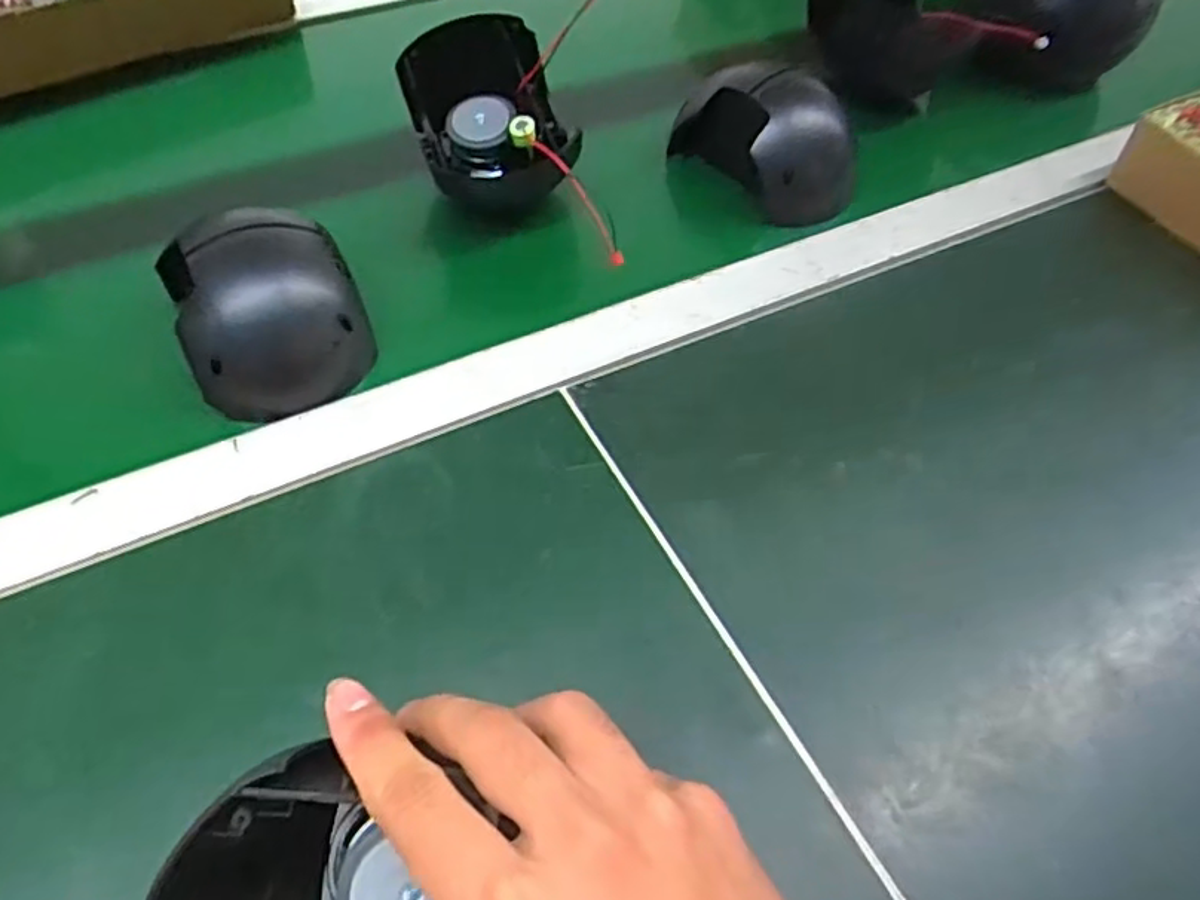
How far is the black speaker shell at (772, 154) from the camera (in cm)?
54.3
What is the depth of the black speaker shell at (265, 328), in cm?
42.7
